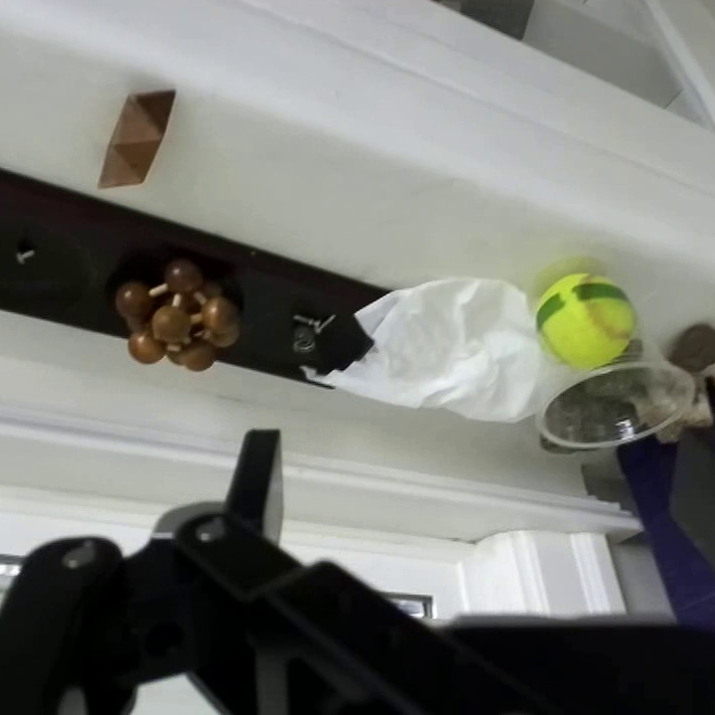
1. In the real world, how wide is the tennis ball, in centimetres?
6.5
2. Please tell me the depth of the wooden ball puzzle as seen from the camera. Measure in centimetres.
44.6
3. For this image, determine the depth of the tennis ball. Measure in centimetres.
47.7
